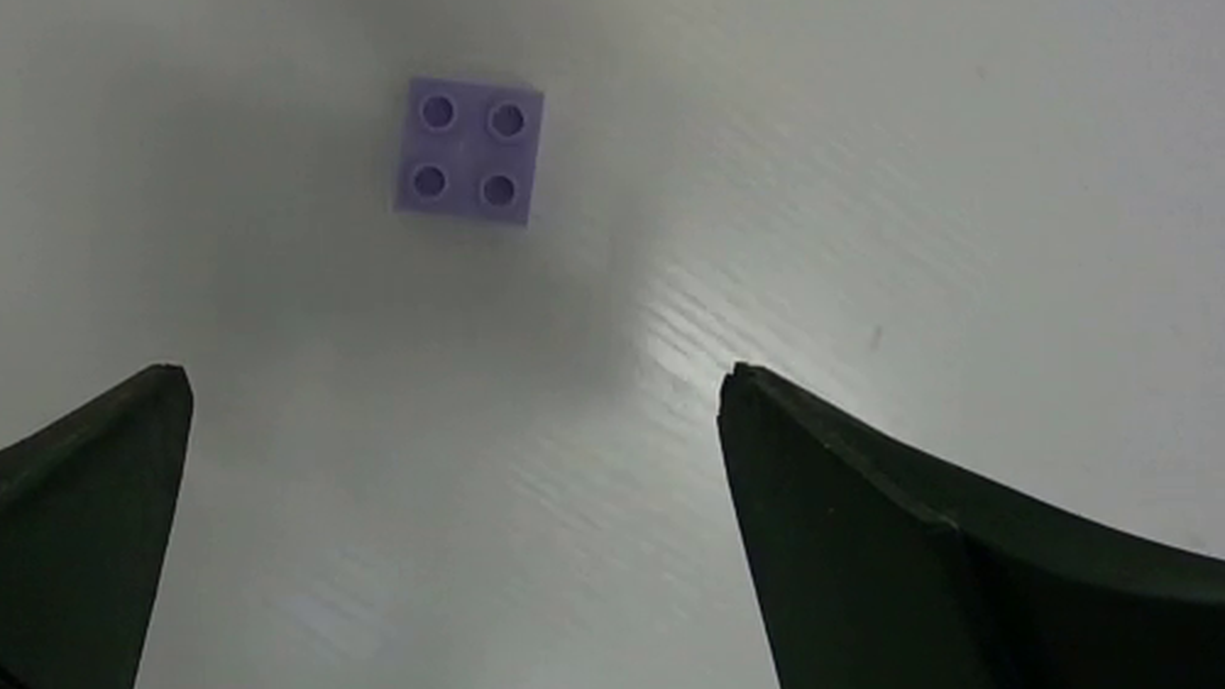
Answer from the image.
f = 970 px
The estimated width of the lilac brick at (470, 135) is 3.2 cm.
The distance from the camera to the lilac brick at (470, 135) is 22.7 cm.
